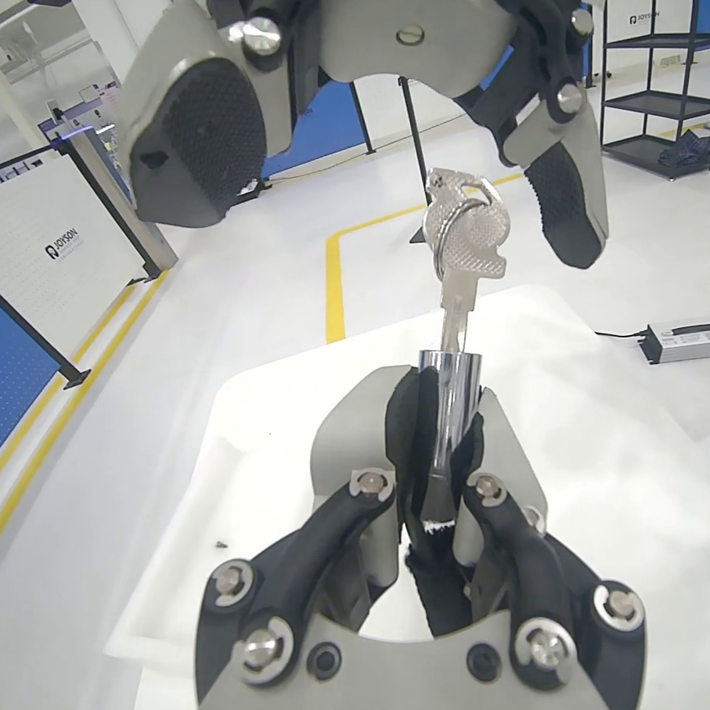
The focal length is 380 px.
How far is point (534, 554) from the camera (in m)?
0.072
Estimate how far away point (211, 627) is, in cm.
6.5
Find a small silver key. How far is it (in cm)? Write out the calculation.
Location: (463, 228)
Opposite edges: (454, 352), (471, 175)
Span in pixels = sqrt((471 - 454)^2 + (352 - 175)^2) = 178 px
Physical span: about 4.9 cm
Depth = focal length * physical span / span in pixels = 380 * 4.9 / 178 = 10.5 cm
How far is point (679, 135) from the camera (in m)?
2.190
